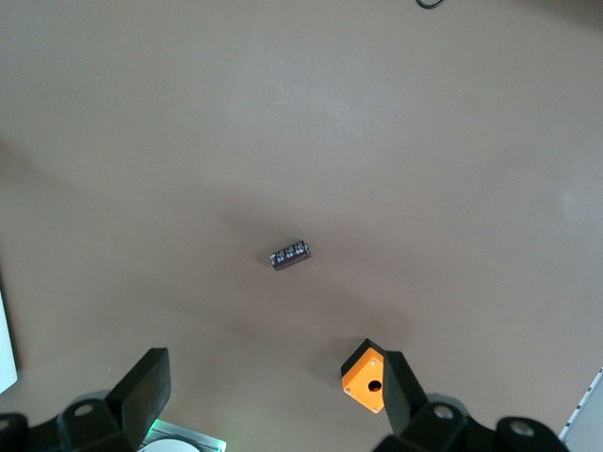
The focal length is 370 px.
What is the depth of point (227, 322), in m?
0.64
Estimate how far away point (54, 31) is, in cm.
54.5
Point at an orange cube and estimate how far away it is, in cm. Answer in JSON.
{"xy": [364, 377], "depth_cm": 58.1}
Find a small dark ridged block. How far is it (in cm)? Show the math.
Position in the image: (290, 253)
Edge pixels: (270, 263), (309, 247)
Size in pixels = sqrt((309 - 270)**2 + (263 - 247)**2) = 42 px
True size ~ 6.8 cm
Distance from the camera = focal length * true size / size in pixels = 370 * 6.8 / 42 = 59.9 cm
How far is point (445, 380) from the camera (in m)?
0.65
